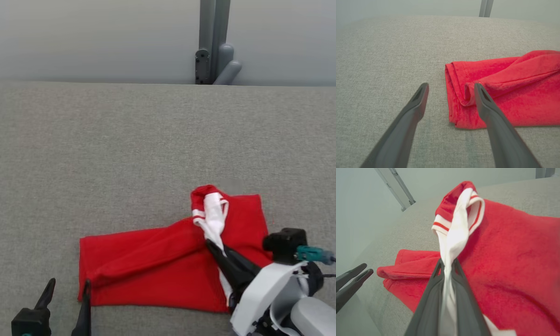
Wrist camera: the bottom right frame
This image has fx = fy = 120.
Query: Give the depth of the spot at 392,210 relative to the camera. A rough figure will do.
Result: 99 cm
Query: What's the distance from my viewpoint to the spot at 387,184? A rough figure will do.
Result: 92 cm
Query: How far is the spot at 391,232 from the spot at 437,193? A rough figure will do.
Result: 63 cm
Query: I'm wondering how far the spot at 392,210 is from the spot at 387,184. A rough figure will do.
Result: 20 cm
Query: I'd like the distance from the camera to the spot at 437,193. A rough figure will do.
Result: 89 cm
Query: Say how much deeper the spot at 400,200 sits than the spot at 391,232. A rough figure will do.
Result: 63 cm
Query: In the actual world, the spot at 371,213 is how far from the spot at 377,309? A rough figure will do.
Result: 88 cm
Query: Estimate how far from the lens the spot at 377,309 is. A rough figure will do.
Result: 23 cm
